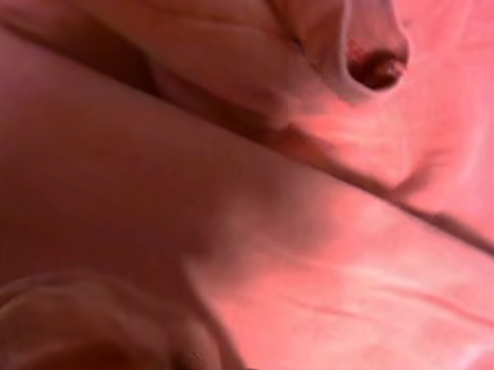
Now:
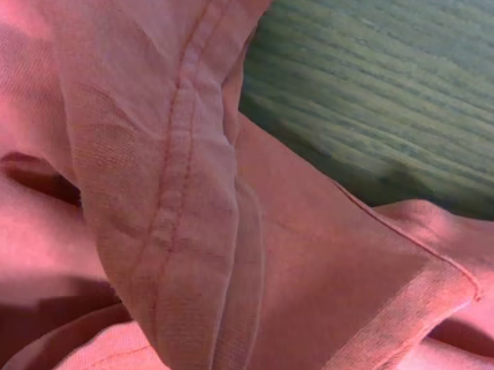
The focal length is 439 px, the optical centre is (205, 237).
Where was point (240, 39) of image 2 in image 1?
out of view
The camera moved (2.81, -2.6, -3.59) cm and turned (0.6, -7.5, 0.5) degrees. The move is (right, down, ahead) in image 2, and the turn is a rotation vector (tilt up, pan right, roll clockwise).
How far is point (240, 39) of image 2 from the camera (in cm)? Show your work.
Match in image 1: out of view, so can't triangulate
Estimated depth ≈ 15.3 cm
